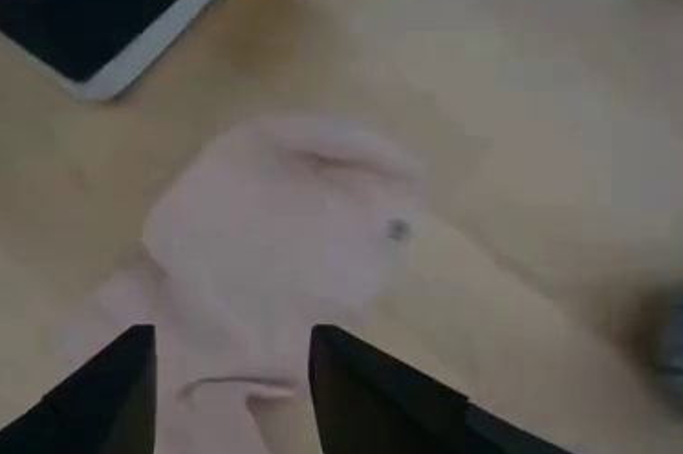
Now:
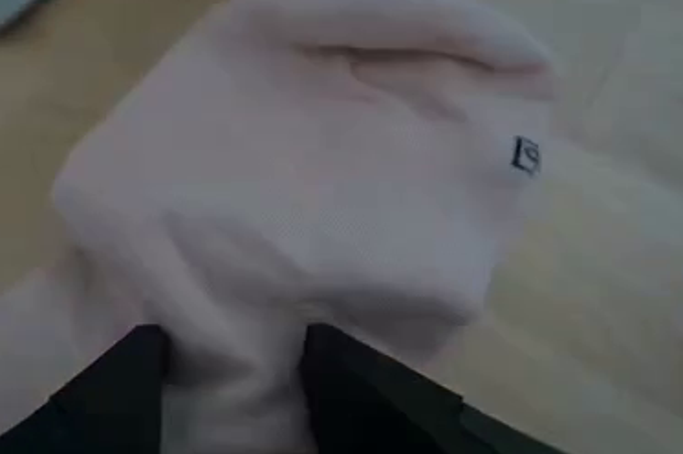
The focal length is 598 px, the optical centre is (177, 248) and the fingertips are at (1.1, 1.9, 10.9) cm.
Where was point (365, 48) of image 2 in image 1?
[325, 157]
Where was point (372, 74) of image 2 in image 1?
[326, 174]
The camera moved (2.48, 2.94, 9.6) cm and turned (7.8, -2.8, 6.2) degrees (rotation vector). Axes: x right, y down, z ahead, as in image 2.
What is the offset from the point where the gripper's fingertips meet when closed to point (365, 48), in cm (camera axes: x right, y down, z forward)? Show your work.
In image 1: (325, 157)
Lens distortion: small
Without the rotation = (325, 157) rotated by (-7.8, 2.8, -6.2) degrees = (348, 221)
Parallax in y = 221 - 48 = 173 px
Pixels from centre = 221 - 248 = -27 px
Depth = (focal length * move down - pixels from centre * move ahead) / parallax = (598 * 2.94 - (-27) * 9.6) / 173 = (1758.12 - (-259.2)) / 173 = 2017.32 / 173 = 11.7 cm
Right of the camera = (x - centre x) * depth / focal length = (365 - 177) * 11.7 / 598 = 3.7 cm
Down from the camera = (y - centre y) * depth / focal length = (48 - 248) * 11.7 / 598 = -3.9 cm
Offset = (right, down, depth) - fingertips = (3.7, -3.9, 11.7) - (1.1, 1.9, 10.9) = (2.6, -5.8, 0.8) cm
Between the fingers? no
